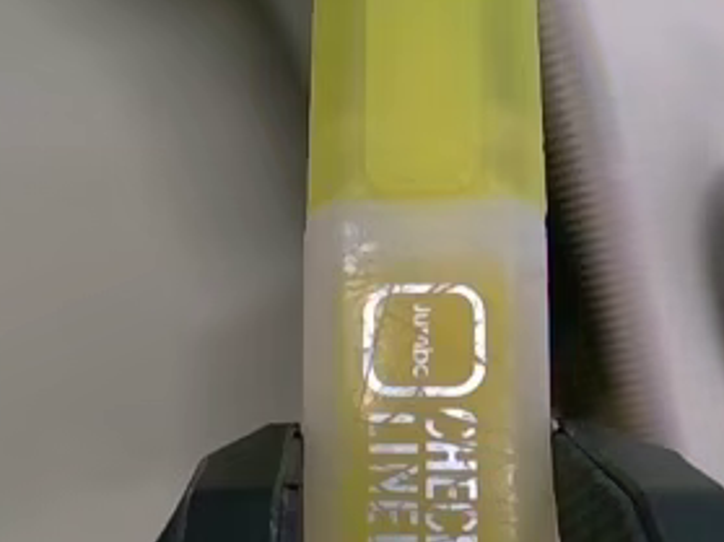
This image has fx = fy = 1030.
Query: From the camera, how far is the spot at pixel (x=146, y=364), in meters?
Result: 0.160 meters
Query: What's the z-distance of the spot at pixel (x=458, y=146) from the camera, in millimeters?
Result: 101 millimeters
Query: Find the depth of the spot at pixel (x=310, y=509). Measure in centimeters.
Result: 9.1 centimeters
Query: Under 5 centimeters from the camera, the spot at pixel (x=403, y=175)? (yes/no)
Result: no
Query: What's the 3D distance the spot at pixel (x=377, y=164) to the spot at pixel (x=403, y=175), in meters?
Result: 0.003 meters
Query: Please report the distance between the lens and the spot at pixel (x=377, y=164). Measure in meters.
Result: 0.101 meters
